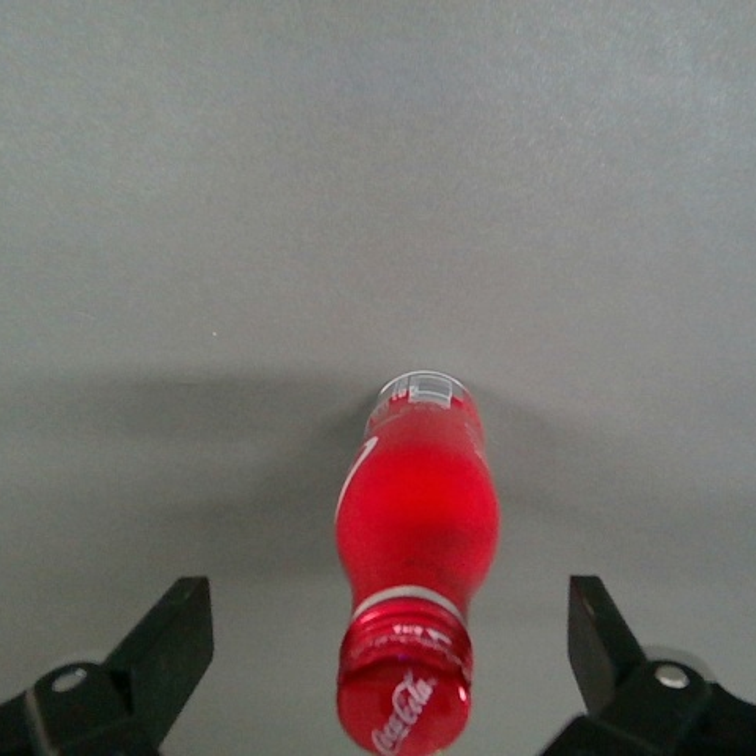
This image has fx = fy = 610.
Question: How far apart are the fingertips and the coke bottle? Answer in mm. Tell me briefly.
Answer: From the end effector fingertips to the coke bottle it is 17 mm.

